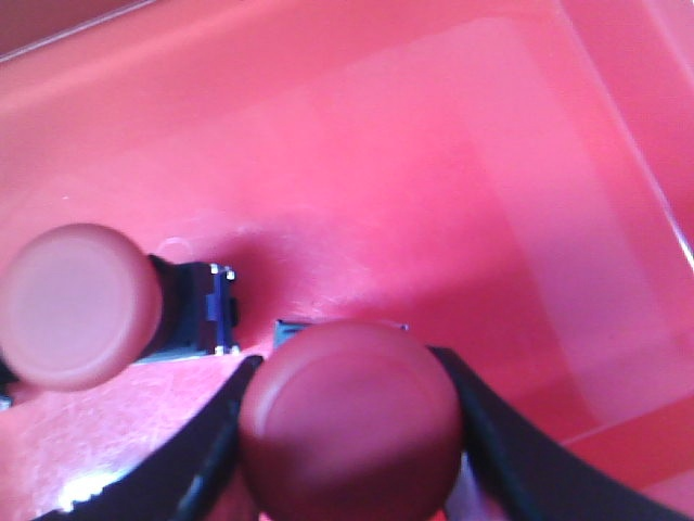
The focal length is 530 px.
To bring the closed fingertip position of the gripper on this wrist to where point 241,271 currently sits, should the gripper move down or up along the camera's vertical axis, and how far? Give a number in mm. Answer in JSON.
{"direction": "up", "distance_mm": 23}

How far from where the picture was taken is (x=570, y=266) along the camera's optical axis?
187mm

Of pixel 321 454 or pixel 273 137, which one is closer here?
pixel 321 454

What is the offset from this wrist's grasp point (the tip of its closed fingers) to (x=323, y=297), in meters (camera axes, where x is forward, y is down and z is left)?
(0.076, -0.014, 0.010)

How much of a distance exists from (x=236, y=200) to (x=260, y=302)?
0.040 meters

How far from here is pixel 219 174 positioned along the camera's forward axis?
0.204m

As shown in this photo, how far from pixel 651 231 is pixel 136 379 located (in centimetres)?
18.9

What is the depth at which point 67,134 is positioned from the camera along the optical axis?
0.213 meters

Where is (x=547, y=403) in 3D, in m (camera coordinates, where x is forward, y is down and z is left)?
(0.179, 0.052, -0.068)

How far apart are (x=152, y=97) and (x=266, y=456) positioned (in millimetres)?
171

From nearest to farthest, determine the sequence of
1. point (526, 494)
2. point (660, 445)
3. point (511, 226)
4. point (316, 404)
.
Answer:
point (526, 494) → point (316, 404) → point (660, 445) → point (511, 226)

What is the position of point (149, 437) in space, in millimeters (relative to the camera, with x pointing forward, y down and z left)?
(189, 67, 68)

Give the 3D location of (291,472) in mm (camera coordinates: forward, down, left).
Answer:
(83, 35, 8)

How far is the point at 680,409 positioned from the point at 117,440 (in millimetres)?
189

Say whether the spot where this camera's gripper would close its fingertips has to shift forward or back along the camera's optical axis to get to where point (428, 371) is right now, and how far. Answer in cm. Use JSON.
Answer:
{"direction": "back", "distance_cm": 2.8}

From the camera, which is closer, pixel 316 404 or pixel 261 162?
pixel 316 404

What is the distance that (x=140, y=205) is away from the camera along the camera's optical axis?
0.671 ft

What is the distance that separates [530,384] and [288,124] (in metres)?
0.128

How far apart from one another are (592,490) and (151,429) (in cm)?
16.2

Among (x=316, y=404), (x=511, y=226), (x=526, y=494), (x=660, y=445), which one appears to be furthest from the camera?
(x=511, y=226)

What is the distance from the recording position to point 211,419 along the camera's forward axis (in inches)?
3.37

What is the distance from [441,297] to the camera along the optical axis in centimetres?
18.9

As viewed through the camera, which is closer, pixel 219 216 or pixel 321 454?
pixel 321 454

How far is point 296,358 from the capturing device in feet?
0.290

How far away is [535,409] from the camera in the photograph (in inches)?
7.05

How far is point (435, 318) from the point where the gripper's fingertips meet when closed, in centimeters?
7.7

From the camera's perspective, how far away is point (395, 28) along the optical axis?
209mm
